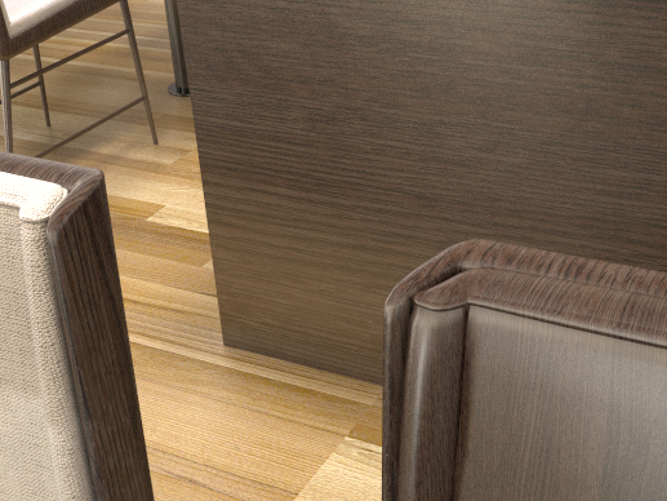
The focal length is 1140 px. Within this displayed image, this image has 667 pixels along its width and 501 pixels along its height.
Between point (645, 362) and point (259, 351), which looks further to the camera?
point (259, 351)

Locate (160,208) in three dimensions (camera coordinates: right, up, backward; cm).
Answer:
(-41, 10, -270)

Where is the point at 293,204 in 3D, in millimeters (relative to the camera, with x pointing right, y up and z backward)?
(-67, 77, -1918)

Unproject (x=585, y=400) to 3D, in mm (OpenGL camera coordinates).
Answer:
(108, -64, -494)

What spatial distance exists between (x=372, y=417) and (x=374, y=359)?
4.2 inches

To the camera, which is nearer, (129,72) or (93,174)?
(93,174)

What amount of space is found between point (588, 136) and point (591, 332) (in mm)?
1155

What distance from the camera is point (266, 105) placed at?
1.85 meters

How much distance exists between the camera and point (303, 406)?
1.97 metres

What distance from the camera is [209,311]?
2269 mm

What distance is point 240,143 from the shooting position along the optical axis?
1.92 meters

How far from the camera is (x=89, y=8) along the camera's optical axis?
8.85 ft

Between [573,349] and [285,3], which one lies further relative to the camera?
[285,3]

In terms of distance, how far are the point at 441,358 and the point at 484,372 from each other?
0.02m

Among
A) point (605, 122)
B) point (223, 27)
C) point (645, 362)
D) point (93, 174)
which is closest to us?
point (645, 362)

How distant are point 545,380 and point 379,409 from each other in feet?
4.80

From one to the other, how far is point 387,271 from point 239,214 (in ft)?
0.95

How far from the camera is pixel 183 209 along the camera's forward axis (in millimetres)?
2681

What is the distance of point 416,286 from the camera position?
519mm

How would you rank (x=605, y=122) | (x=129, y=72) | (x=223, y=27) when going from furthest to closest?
(x=129, y=72) > (x=223, y=27) > (x=605, y=122)

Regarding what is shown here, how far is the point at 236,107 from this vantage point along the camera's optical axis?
6.18 ft

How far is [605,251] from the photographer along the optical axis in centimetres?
167

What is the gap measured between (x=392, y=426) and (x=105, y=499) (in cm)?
22
